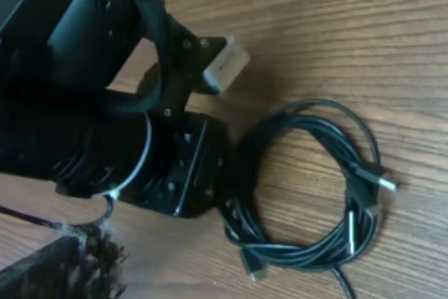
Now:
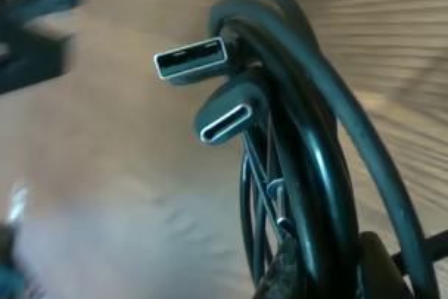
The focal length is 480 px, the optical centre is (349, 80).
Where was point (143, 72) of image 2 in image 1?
hidden
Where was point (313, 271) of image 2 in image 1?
on the gripper
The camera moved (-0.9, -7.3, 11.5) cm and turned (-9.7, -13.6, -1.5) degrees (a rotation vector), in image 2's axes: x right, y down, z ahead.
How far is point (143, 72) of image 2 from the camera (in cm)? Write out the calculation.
Same point in image 1: hidden, so can't triangulate
Estimated depth: about 53.7 cm
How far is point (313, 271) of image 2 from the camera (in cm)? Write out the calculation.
Same point in image 1: it moves with the camera, so can't triangulate
Estimated depth: about 7.5 cm
